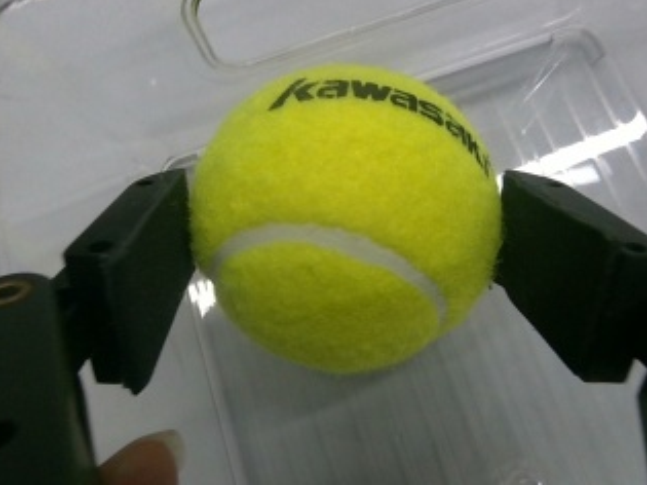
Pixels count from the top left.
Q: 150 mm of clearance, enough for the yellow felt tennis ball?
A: Yes
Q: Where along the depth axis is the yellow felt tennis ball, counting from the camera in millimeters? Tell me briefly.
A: From the lens, the yellow felt tennis ball is about 81 mm away.
